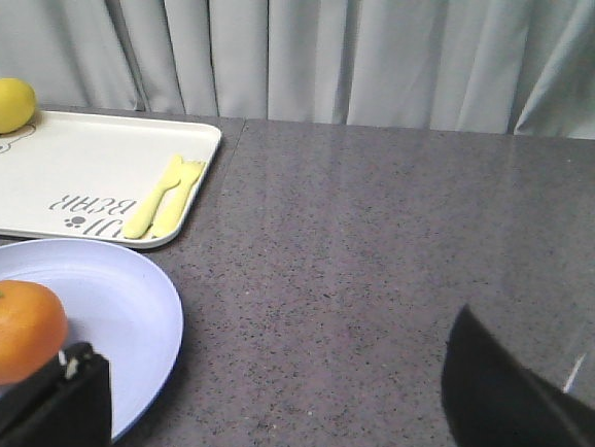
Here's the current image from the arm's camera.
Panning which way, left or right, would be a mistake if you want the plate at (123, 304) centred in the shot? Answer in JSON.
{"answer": "right"}
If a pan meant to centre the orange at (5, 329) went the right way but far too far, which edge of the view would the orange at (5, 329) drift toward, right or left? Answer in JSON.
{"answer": "right"}
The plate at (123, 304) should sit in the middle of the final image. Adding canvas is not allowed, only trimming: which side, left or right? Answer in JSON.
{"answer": "right"}
